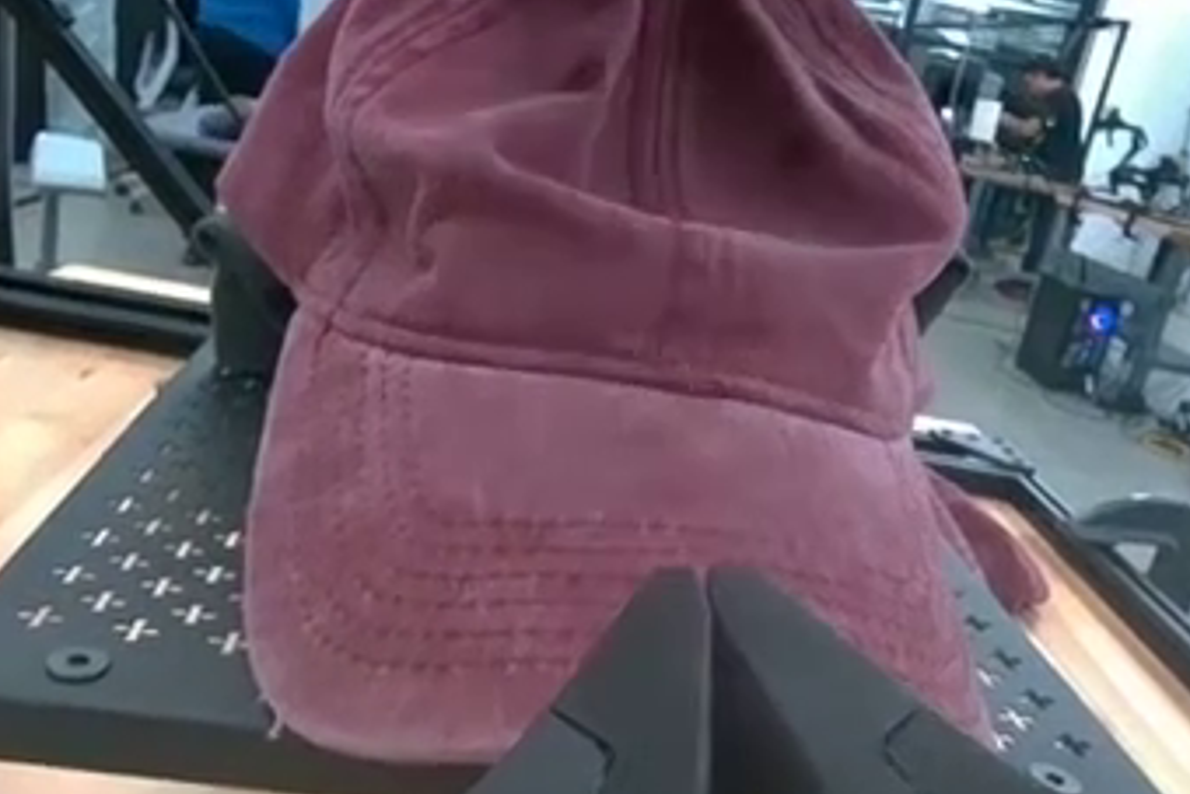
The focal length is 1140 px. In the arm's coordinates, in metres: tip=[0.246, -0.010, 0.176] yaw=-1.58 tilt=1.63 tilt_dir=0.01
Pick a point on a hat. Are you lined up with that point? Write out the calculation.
Hat: at (593, 190)
Where the gripper would land, going straight down: below the picture
Error right in the picture: about -0.016 m
Error up in the picture: about 0.129 m
Picture right, in the arm's axes = (cos(yaw), sin(yaw)) = (cos(-1.58), sin(-1.58)) = (-0.009, -1.000)
Picture up, in the arm's axes = (-sin(yaw), cos(yaw)) = (1.000, -0.009)
Move = error right * picture right + error up * picture up = -0.016 * (-0.009, -1.000) + 0.129 * (1.000, -0.009) = (0.129, 0.015) m
Target = tip + move = (0.246, -0.010) + (0.129, 0.015) = (0.375, 0.005) m
Distance to move = sqrt(0.129^2 + 0.015^2) = 0.130 m
Lined up (within 0.02 m)? 0.130 >= 0.02, so no
